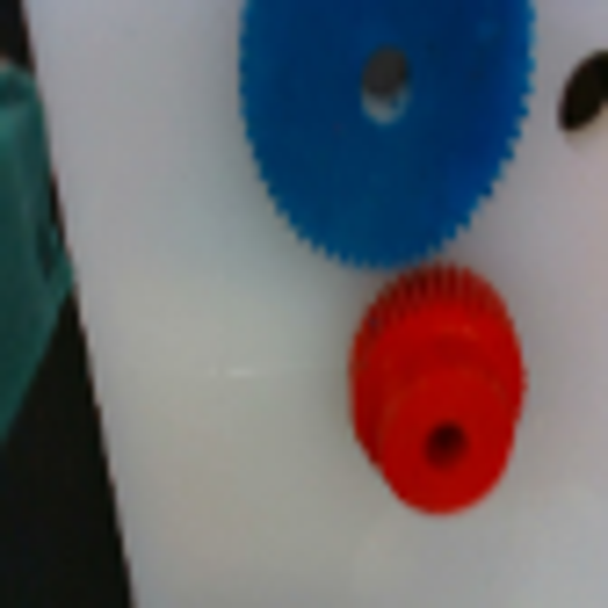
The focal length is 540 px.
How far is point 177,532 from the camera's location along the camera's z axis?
34.3cm

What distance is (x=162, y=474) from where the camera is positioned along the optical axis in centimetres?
32.4

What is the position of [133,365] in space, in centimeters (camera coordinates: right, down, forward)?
(-9.8, 3.4, 29.9)

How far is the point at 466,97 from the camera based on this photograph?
0.21m

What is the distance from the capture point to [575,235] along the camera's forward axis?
270 mm

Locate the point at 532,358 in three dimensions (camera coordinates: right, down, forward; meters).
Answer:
(0.126, 0.029, 0.289)

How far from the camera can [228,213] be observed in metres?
0.27

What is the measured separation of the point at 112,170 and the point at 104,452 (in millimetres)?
173

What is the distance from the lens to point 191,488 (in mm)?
326

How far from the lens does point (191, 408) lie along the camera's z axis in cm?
30.5

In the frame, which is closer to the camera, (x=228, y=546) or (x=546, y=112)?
(x=546, y=112)

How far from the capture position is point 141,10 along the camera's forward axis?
237 mm

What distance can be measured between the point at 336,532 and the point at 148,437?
0.434ft

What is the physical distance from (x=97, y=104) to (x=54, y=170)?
44 mm

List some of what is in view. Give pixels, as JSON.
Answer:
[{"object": "blue gear", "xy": [380, 112]}, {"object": "red gear", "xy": [445, 380]}]

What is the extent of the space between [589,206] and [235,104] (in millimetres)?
190

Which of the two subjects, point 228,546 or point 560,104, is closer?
point 560,104
